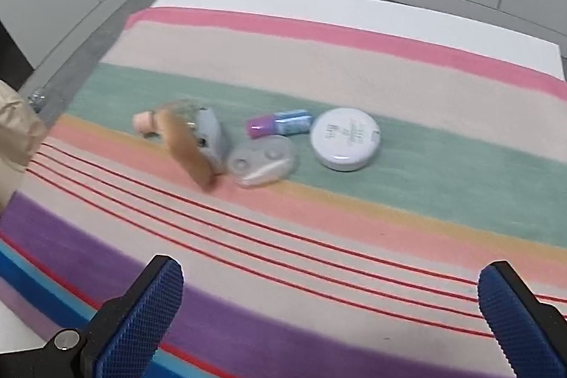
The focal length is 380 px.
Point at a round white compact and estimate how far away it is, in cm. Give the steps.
Position in the image: (344, 136)
Opposite edges: (310, 139), (380, 139)
Size in the image = 380 - 310 = 70 px
Actual size ≈ 5.6 cm
Depth = focal length * actual size / size in the image = 380 * 5.6 / 70 = 30.4 cm
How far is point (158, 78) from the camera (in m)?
0.379
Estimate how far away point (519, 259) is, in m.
0.256
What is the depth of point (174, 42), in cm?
41.0
